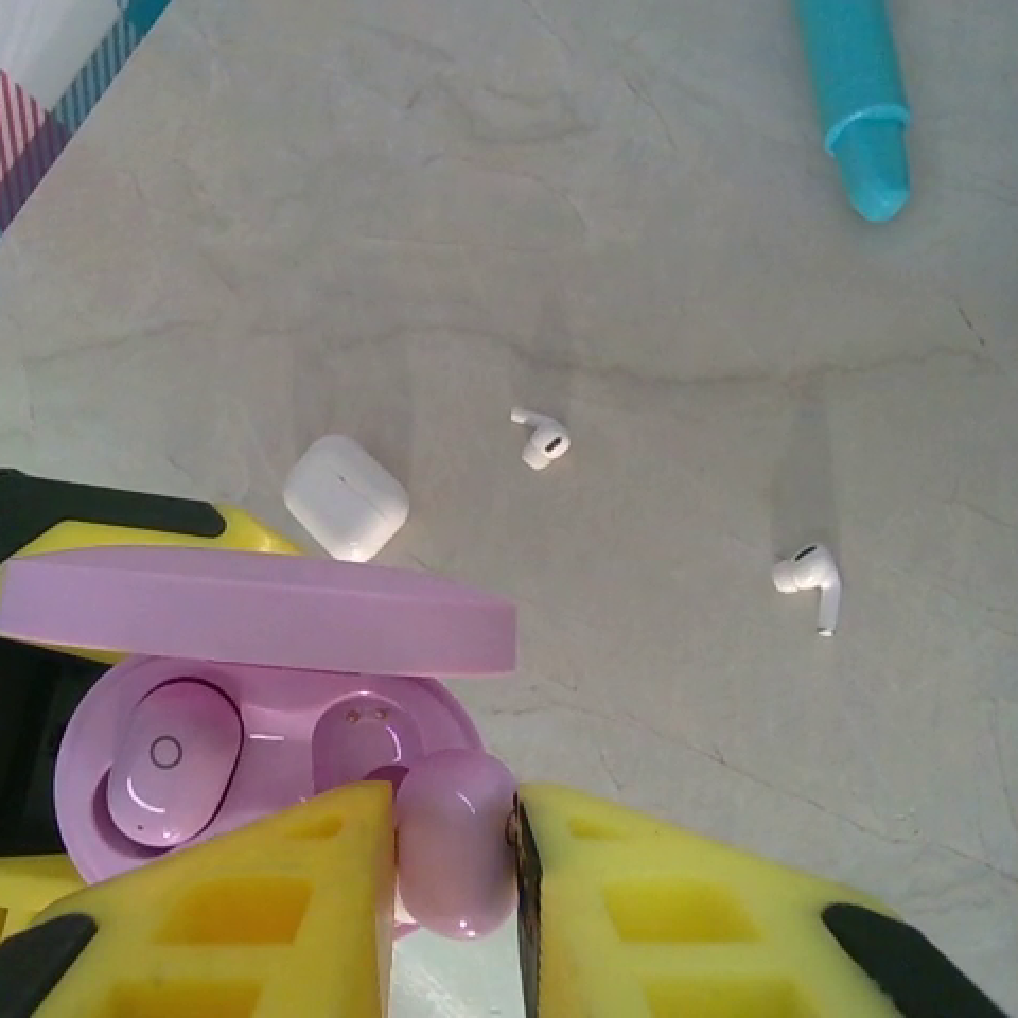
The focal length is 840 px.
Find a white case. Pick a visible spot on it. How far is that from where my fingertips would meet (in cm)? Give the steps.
Where the fingertips would meet: at (455, 826), depth ≈ 9.3 cm
White case: at (346, 495), depth ≈ 36.9 cm
Forward = object depth − fingertip depth = 36.9 − 9.3 = 27.6 cm
Right of the fingertips ≈ -4.3 cm
Down from the fingertips ≈ -4.2 cm
Distance = √(forward² + right² + down²) = √(27.6² + (-4.3)² + (-4.2)²) = 28.2 cm
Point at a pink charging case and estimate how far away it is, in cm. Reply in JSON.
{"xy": [92, 732], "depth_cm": 11.0}
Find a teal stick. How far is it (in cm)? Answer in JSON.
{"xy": [851, 107], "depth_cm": 32.7}
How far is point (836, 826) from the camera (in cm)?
28.8
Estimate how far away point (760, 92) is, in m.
0.375
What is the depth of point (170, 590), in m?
0.081
